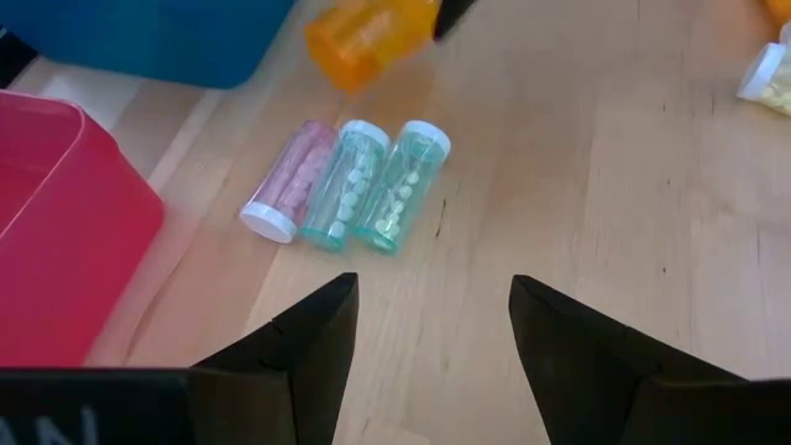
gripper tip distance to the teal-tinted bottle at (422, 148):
104 millimetres
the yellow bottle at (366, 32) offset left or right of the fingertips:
left by 27 millimetres
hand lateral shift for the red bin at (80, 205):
left by 142 millimetres
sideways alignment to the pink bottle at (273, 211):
left by 68 millimetres
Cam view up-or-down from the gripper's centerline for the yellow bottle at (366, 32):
up
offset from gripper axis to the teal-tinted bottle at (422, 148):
right by 1 millimetre / up by 24 millimetres
